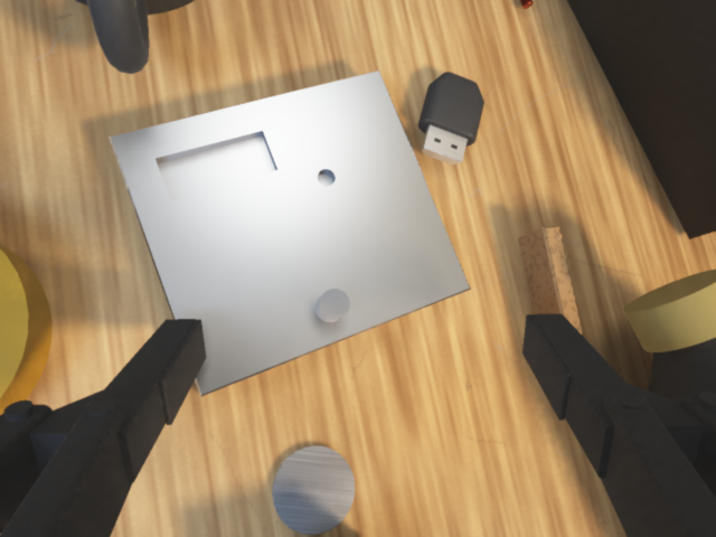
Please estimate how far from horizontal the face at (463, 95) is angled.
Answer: 1 deg
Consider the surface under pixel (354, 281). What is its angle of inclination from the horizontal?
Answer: 0 deg
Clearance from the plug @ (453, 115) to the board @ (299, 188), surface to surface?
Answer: 0.7 cm
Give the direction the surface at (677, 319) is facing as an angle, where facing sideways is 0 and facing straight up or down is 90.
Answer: 37 deg
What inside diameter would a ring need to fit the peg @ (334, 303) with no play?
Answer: 0.8 cm
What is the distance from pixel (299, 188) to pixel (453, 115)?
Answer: 6.1 cm
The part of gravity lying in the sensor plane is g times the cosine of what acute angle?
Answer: 72 deg
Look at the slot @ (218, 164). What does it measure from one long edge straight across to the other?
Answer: 1.3 cm
